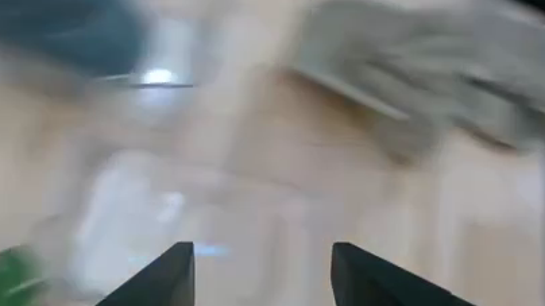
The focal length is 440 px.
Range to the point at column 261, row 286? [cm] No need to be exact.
about 42cm
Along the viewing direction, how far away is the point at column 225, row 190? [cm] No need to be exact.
about 44cm
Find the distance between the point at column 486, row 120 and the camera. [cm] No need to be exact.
about 59cm
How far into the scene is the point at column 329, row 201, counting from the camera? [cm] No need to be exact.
about 48cm
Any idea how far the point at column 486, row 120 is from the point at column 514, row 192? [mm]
about 95mm
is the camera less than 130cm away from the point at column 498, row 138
yes
